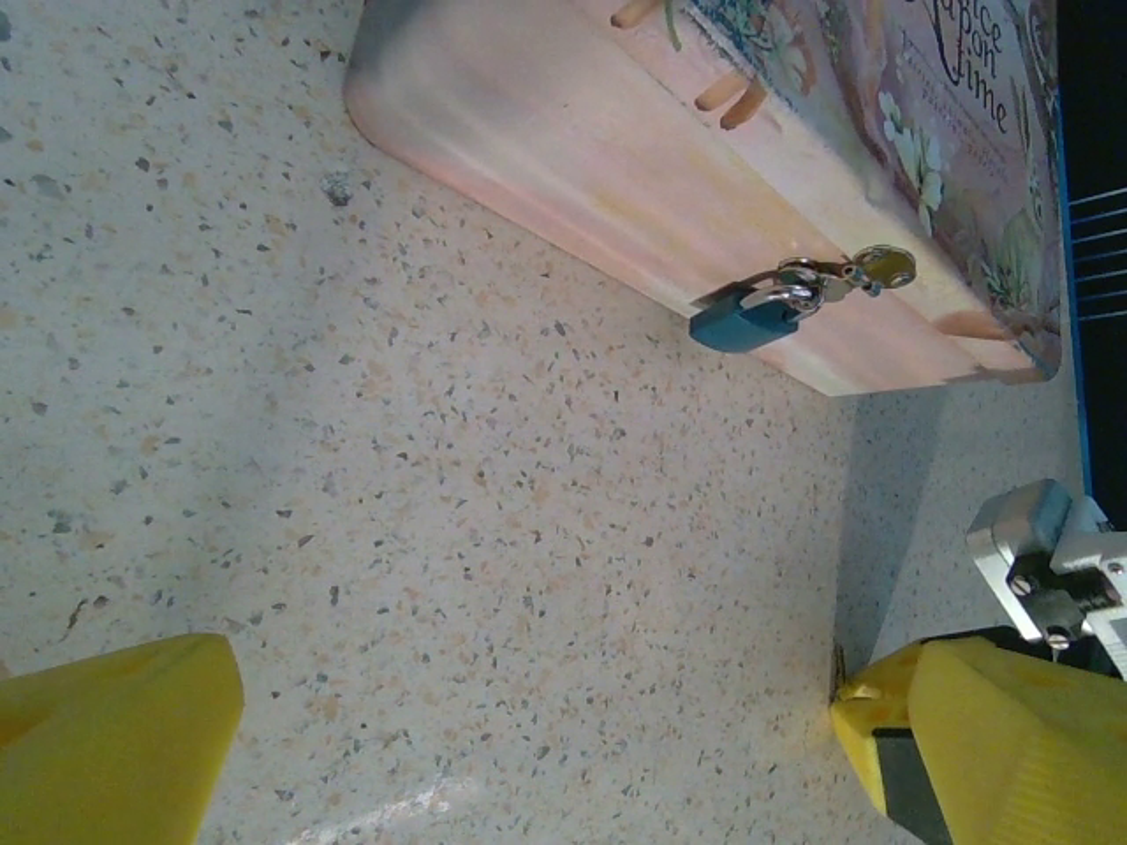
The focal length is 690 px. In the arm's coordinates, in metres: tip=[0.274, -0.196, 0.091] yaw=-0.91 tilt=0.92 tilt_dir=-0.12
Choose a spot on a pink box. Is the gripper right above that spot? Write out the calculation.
Pink box: pixel (580, 159)
Spot straight below the gripper: (329, 609)
Offset right in the picture ≈ 0.036 m
Offset up in the picture ≈ 0.102 m
Picture right, in the arm's axes = (cos(yaw), sin(yaw)) = (cos(-0.91), sin(-0.91)) = (0.614, -0.790)
Picture up, in the arm's axes = (-sin(yaw), cos(yaw)) = (0.790, 0.614)
Move = offset right × picture right + offset up × picture up = 0.036 × (0.614, -0.790) + 0.102 × (0.790, 0.614) = (0.103, 0.034) m
Goal = tip + move = (0.274, -0.196) + (0.103, 0.034) = (0.377, -0.162) m
Distance to move = √(0.103² + 0.034²) = 0.108 m
Lined up (within 0.02 m)? 0.108 ≥ 0.02, so no
